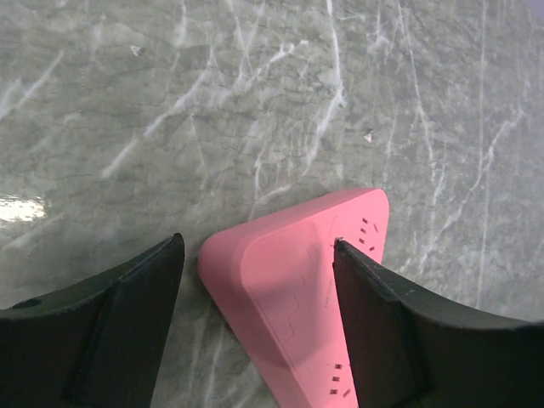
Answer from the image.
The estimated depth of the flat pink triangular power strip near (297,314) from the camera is 155 millimetres.
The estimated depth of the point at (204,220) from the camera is 178 millimetres.
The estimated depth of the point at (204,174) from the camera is 181 millimetres.
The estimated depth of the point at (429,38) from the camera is 339 millimetres.
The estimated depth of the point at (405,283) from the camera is 95 millimetres.
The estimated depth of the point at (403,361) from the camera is 70 millimetres.
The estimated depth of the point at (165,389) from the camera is 158 millimetres.
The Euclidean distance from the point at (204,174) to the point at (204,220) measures 25 millimetres.
